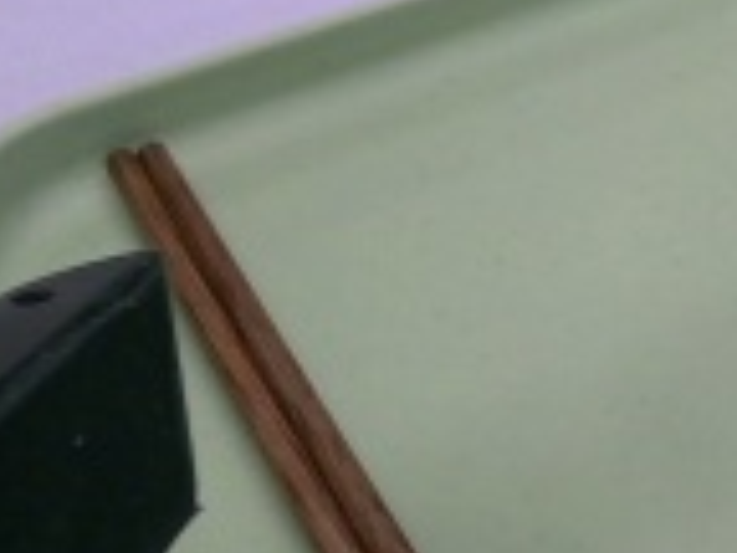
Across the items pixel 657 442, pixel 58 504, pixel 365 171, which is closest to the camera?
pixel 58 504

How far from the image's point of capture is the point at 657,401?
0.17 m

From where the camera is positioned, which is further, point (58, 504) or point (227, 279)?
point (227, 279)

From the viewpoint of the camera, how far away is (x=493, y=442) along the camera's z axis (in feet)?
0.54

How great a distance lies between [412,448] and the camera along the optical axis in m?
0.16

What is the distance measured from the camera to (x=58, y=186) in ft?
0.60

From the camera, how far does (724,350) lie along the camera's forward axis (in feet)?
0.57

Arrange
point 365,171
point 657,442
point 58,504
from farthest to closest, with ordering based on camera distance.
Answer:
point 365,171 → point 657,442 → point 58,504

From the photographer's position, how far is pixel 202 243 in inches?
7.01

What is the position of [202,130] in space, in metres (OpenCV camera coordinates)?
(-0.025, -0.024, 0.190)

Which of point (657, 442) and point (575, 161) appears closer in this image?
point (657, 442)

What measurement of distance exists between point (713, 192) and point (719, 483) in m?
0.06

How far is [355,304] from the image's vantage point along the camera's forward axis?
6.92 inches

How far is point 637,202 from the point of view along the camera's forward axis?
0.19 metres

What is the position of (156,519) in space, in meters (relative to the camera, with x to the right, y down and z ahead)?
(-0.016, 0.019, 0.091)

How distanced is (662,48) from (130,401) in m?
0.15

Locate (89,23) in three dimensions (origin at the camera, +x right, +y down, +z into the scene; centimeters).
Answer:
(-4.6, -4.4, 20.6)

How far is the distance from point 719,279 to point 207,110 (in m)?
0.09

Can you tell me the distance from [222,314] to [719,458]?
0.08m

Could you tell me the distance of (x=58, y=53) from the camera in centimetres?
20.1

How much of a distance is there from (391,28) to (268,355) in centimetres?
6.4

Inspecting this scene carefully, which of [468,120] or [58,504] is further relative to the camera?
[468,120]

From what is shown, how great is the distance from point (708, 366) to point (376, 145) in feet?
0.22
